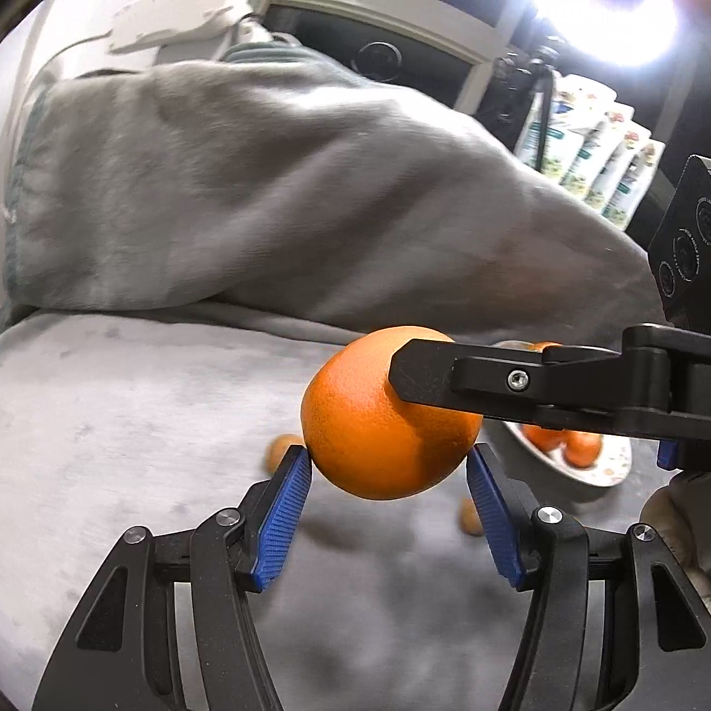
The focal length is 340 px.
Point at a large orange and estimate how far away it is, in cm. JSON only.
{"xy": [377, 445], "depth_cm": 10.0}
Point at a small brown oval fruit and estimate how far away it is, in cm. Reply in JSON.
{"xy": [277, 445], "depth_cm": 17.2}
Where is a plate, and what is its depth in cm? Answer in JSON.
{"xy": [611, 467], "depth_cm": 24.7}
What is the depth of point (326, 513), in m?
0.170
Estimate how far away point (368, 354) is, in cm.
11.2
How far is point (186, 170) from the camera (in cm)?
16.3
